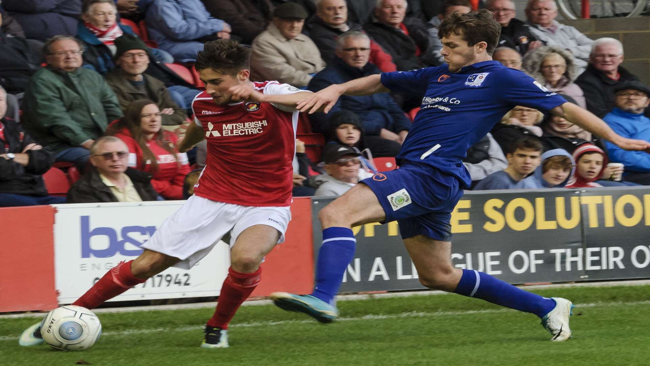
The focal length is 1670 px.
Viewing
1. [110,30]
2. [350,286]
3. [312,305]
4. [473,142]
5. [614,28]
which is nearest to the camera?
[312,305]

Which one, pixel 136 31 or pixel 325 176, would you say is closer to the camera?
pixel 325 176

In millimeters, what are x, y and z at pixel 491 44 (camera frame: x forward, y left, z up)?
(9102, -909, 753)

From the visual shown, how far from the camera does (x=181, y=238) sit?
9.24m

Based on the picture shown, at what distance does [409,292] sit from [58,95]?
3691 millimetres

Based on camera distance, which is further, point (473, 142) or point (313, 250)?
point (313, 250)

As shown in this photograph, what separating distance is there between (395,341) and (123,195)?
4.44 metres

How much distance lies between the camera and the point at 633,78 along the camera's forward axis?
19.7 m

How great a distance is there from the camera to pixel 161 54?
1780cm

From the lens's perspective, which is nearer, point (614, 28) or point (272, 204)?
point (272, 204)

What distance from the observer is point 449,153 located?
8.98 meters

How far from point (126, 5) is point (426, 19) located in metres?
4.77

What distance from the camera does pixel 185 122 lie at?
16.4 meters

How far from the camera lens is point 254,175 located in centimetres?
947

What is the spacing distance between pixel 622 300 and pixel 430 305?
1.61 m

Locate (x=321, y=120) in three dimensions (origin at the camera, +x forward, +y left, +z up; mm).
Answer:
(16937, 36, 635)

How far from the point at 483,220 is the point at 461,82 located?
5451mm

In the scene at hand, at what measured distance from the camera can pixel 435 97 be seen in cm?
923

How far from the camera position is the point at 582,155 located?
16.2 m

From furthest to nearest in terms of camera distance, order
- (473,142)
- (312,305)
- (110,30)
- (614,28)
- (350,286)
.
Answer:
(614,28) → (110,30) → (350,286) → (473,142) → (312,305)

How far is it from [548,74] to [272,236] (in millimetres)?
9854

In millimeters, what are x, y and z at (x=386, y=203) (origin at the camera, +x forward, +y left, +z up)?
(8594, -319, -104)

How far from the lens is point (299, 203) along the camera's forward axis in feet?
45.9
